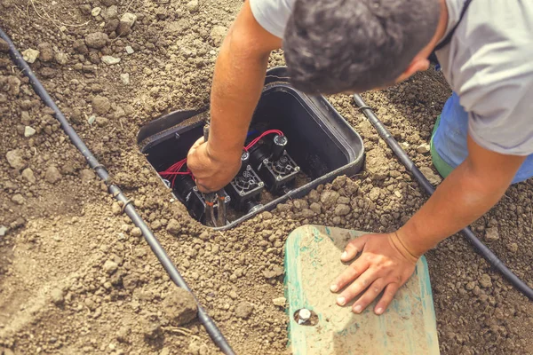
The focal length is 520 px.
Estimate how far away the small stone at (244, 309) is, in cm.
146.0
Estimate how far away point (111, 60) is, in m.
1.79
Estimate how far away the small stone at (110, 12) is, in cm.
184.0
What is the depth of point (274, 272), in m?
1.54
